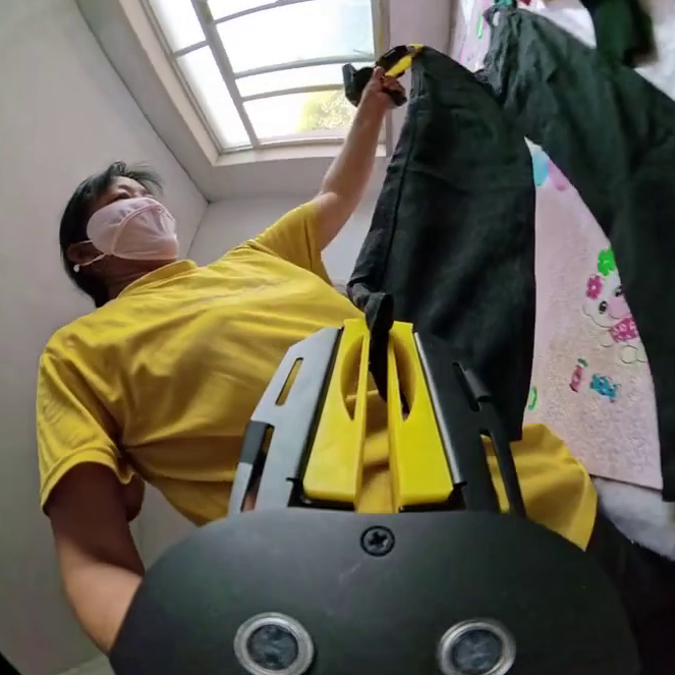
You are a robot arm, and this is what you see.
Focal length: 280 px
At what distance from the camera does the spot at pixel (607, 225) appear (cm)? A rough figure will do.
Around 19 cm.
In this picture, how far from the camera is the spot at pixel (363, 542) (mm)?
Around 46 mm.
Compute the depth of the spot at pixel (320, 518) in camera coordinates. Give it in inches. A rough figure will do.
Around 2 in.
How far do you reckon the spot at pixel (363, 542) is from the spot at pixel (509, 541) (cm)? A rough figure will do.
Around 3 cm.
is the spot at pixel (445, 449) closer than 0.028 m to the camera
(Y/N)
N.
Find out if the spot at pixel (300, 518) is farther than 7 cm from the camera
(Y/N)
N.
